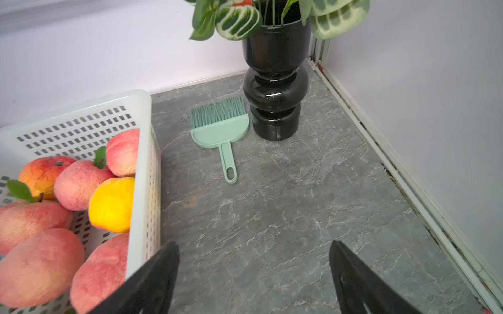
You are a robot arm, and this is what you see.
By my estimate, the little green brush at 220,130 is 34.9 centimeters from the camera.
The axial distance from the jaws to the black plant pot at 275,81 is 19.8 centimeters.
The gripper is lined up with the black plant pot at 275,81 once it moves 2.9 centimeters to the right and 6.1 centimeters up.
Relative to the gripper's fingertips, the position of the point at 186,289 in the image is lower.
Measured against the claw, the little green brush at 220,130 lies left.
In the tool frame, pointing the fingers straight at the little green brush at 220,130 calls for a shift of 6.6 centimeters to the left and 3.2 centimeters down.
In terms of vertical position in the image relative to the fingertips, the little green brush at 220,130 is further up.
